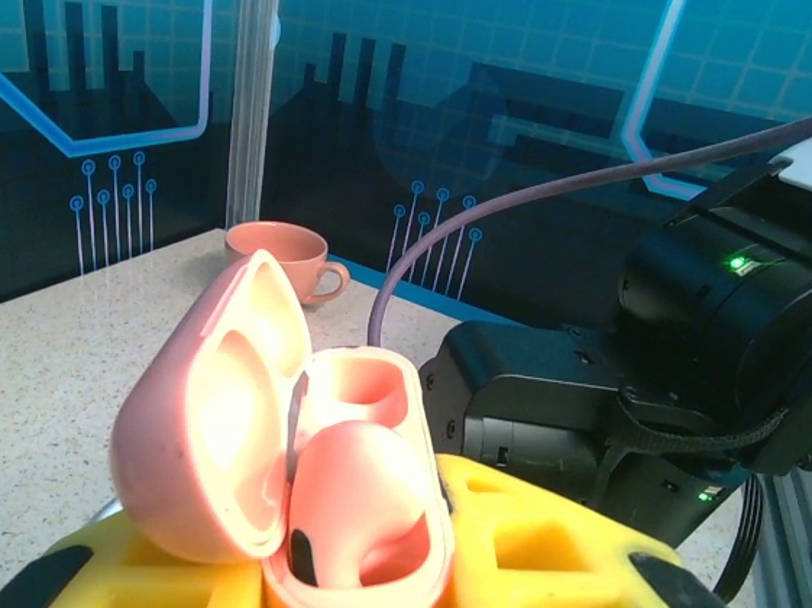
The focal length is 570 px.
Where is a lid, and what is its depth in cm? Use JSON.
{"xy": [197, 461], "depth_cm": 5.1}
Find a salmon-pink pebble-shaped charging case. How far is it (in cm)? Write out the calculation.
Pixel: (220, 417)
Edge pixels: (157, 356), (448, 581)
Span in the image = √((448 - 157)² + (581 - 356)²) = 368 px
Actual span ≈ 3.9 cm
Distance = focal length × actual span / span in the image = 570 × 3.9 / 368 = 6.0 cm
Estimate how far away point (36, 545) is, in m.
0.349
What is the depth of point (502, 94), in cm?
66.7
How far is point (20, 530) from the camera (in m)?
0.357
